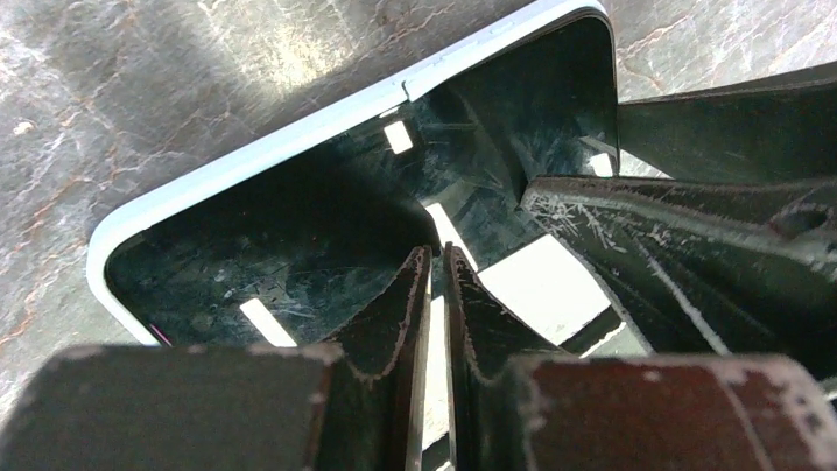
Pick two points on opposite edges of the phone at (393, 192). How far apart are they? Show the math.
True size ≈ 15.0 cm
Opposite edges: (124, 325), (615, 84)
Size in pixels = √((615 − 124)² + (325 − 84)²) = 547 px
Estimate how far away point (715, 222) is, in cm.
10.0
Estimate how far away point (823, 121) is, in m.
0.127
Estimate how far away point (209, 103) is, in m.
0.113
